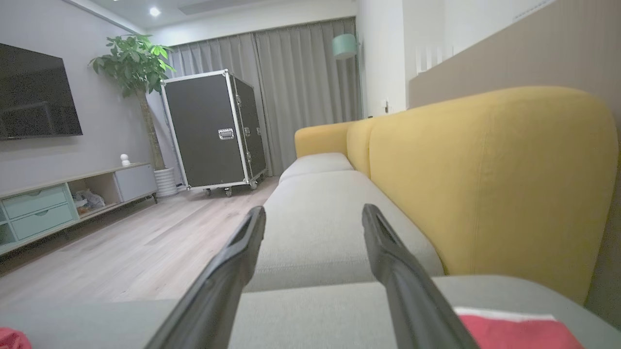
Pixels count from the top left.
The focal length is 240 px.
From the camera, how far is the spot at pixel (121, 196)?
2300 millimetres or so.

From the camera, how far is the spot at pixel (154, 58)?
2778 millimetres or so.

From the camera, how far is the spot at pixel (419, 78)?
1422 millimetres or so.

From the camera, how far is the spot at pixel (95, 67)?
2447 millimetres or so.

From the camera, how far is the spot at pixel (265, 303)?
393 millimetres or so.

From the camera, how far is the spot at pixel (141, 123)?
3075 millimetres or so.

